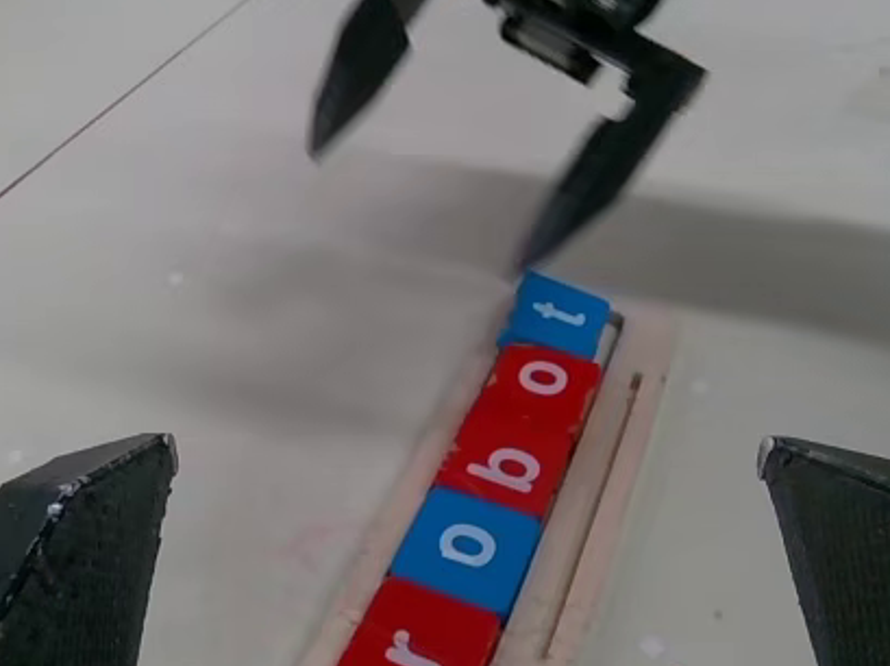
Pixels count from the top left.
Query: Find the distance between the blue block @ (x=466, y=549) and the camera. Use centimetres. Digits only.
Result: 21.7
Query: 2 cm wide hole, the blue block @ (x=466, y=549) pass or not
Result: no
